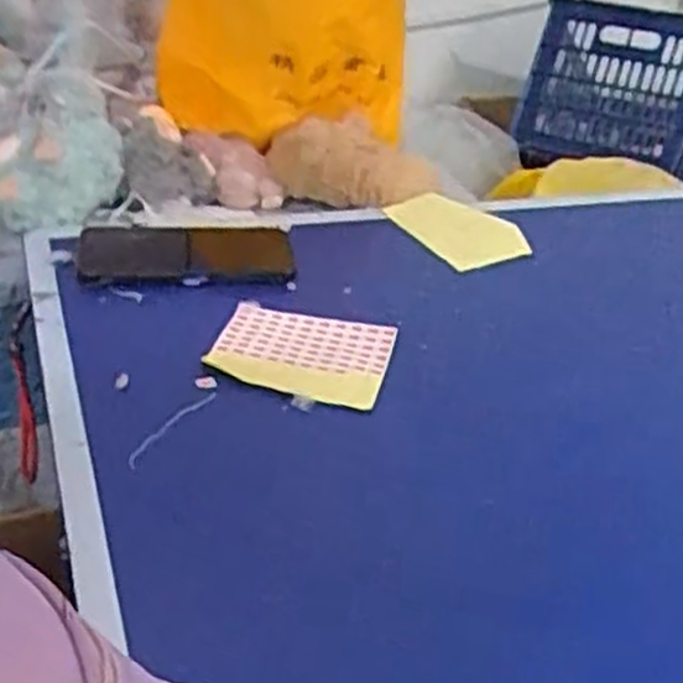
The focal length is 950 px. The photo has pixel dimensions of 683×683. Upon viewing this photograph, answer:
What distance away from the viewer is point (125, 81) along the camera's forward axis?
35.79 inches

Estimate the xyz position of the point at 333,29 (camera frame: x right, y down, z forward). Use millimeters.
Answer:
(-6, -259, 802)

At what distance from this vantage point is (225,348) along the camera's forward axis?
0.647m

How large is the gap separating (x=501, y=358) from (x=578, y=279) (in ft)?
0.472

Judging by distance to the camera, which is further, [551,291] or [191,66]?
[191,66]

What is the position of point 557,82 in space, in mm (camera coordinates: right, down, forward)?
(380, -455, 1680)

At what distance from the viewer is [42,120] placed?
0.825 meters

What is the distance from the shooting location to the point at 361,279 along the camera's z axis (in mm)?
749

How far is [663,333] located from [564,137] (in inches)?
38.99

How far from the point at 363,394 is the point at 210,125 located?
0.393m

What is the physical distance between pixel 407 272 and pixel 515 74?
1.094 metres

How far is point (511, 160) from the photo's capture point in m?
1.500

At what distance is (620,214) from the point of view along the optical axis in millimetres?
872

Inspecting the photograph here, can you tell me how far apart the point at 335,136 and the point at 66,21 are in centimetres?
27.7

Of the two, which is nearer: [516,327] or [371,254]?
[516,327]

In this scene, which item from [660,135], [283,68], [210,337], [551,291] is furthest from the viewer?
[660,135]

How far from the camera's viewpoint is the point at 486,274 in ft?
2.535

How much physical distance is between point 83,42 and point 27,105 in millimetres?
87

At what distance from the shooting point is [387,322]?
0.694 m

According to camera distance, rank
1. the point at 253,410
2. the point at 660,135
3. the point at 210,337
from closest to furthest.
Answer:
the point at 253,410 < the point at 210,337 < the point at 660,135

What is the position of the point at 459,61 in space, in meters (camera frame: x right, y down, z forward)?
(0.223, -0.526, 1.806)

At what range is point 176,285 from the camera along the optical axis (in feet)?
2.278

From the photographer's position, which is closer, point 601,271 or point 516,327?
point 516,327
